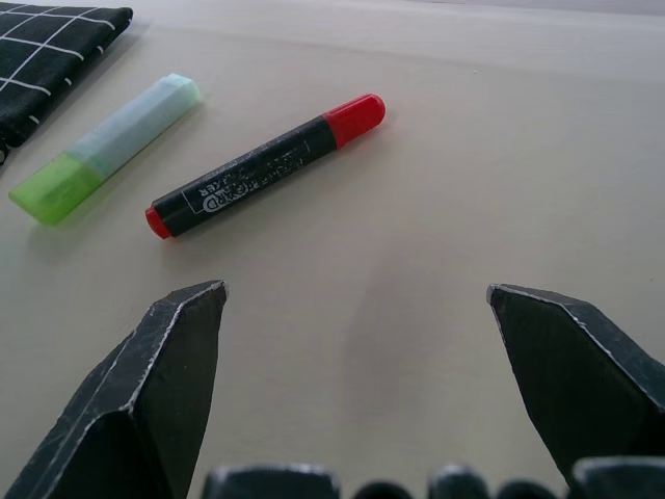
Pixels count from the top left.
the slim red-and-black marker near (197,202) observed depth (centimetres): 18.4
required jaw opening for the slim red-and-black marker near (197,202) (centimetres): 1.8
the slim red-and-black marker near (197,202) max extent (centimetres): 12.3
